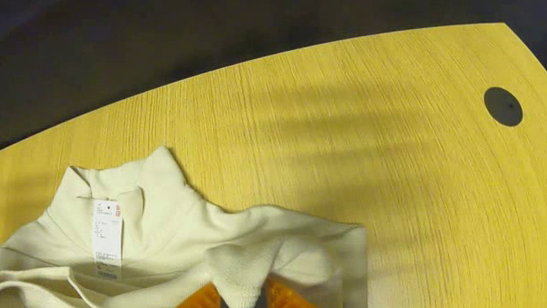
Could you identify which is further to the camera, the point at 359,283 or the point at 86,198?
the point at 86,198

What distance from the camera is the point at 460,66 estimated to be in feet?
1.013

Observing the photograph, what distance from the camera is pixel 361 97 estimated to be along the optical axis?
308mm

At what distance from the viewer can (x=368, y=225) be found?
0.816 feet

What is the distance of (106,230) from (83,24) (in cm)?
25.3

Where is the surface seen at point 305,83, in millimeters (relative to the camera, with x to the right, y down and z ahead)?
(38, -92, 326)

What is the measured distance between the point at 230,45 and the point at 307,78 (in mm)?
102

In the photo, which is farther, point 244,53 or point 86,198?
point 244,53

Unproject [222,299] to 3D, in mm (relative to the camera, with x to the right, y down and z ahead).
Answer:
(-22, 76, 117)

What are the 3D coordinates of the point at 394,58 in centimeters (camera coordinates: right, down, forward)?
(15.4, -13.4, 32.6)

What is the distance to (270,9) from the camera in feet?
0.920

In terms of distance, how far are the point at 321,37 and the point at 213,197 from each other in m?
0.255

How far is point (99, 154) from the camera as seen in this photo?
0.324 metres

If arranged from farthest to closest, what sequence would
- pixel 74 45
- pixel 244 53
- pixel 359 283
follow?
pixel 244 53 > pixel 74 45 > pixel 359 283

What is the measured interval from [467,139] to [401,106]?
3.44 inches

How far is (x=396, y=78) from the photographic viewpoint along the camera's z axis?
31.3cm

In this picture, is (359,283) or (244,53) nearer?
(359,283)

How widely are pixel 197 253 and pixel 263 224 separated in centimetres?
6.8

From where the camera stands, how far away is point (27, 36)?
21.0 cm

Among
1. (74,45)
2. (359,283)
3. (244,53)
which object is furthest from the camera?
(244,53)

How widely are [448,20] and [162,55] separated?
0.404 m

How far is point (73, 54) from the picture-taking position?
10.34 inches

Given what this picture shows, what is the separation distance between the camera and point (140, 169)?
0.296 metres
